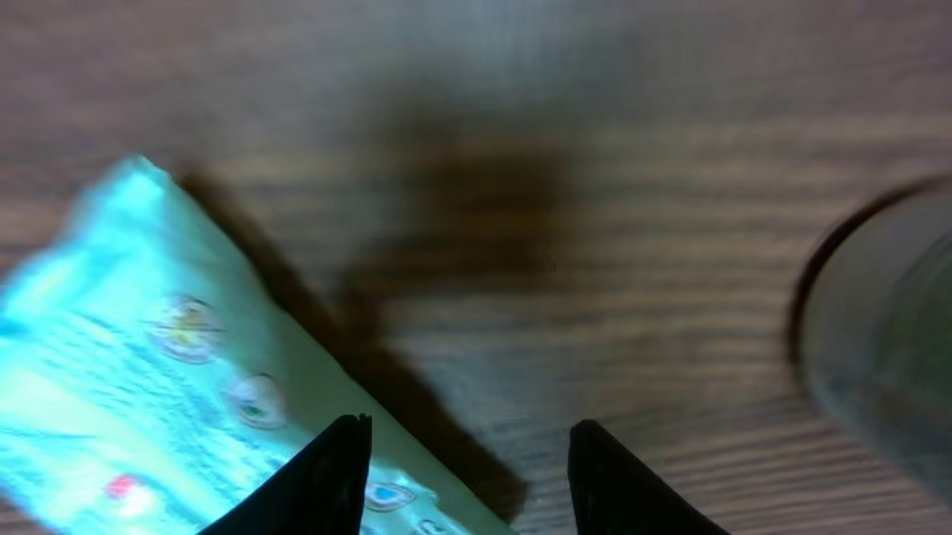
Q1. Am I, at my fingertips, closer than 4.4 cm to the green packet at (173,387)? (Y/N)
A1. N

